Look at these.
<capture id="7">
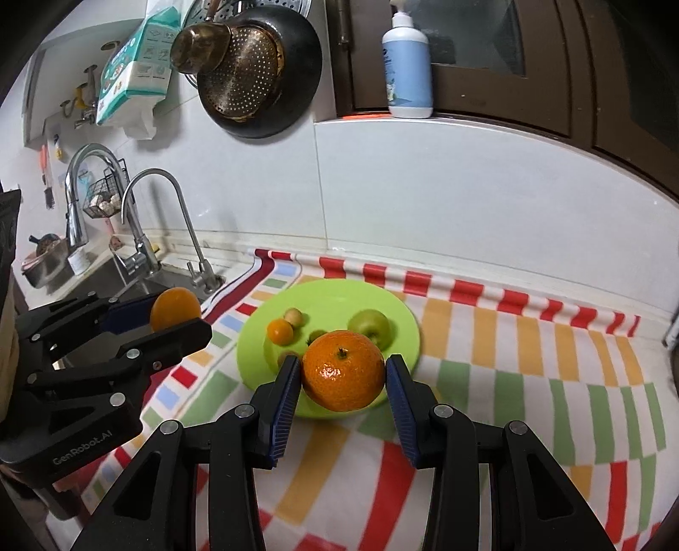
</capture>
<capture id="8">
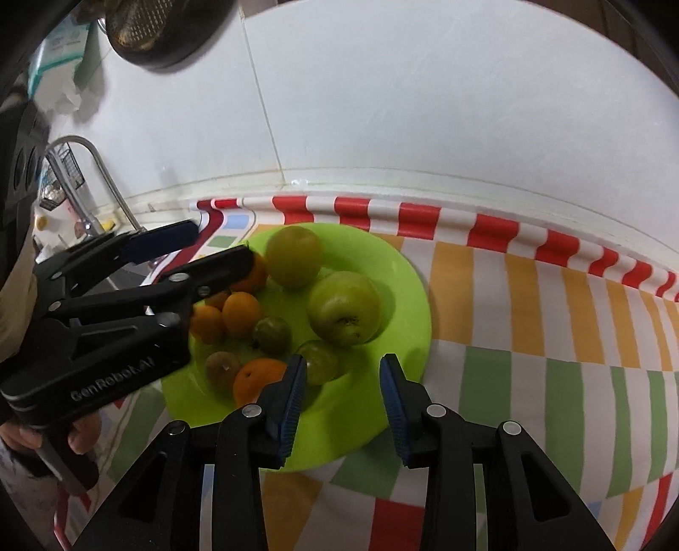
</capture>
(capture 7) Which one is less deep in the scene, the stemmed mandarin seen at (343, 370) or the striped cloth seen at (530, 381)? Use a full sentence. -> Of the stemmed mandarin seen at (343, 370) and the striped cloth seen at (530, 381), nearest the camera position is the stemmed mandarin.
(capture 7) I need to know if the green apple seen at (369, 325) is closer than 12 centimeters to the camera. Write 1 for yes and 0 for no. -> 0
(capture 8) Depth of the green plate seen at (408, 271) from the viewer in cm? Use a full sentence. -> Along the camera's viewing axis, the green plate seen at (408, 271) is 19.7 centimeters out.
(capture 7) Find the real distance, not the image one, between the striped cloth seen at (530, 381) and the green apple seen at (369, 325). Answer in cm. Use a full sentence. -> The segment joining the striped cloth seen at (530, 381) and the green apple seen at (369, 325) has a length of 20.9 centimeters.
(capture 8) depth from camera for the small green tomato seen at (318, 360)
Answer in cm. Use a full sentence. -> Measured from the camera, the small green tomato seen at (318, 360) is 15.6 centimeters away.
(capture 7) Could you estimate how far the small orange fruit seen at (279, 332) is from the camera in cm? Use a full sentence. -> The z-distance from the camera to the small orange fruit seen at (279, 332) is 30.2 centimeters.
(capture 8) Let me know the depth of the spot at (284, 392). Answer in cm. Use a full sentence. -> The z-distance from the camera to the spot at (284, 392) is 8.9 centimeters.
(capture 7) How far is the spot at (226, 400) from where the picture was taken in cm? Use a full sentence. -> The distance between the lens and the spot at (226, 400) is 25.3 centimeters.
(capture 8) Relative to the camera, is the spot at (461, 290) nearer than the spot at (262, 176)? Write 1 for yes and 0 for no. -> 1
